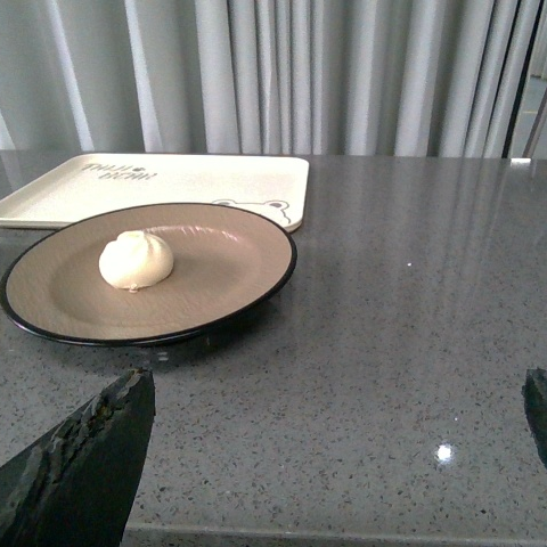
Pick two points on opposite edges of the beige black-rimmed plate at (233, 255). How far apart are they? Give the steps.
Physical span ≈ 21.8 cm
Edge pixels: (1, 288), (296, 261)
Span in pixels = √((296 − 1)² + (288 − 261)²) = 296 px
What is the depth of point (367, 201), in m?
0.609
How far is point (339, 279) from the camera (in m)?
0.430
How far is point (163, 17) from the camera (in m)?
0.713
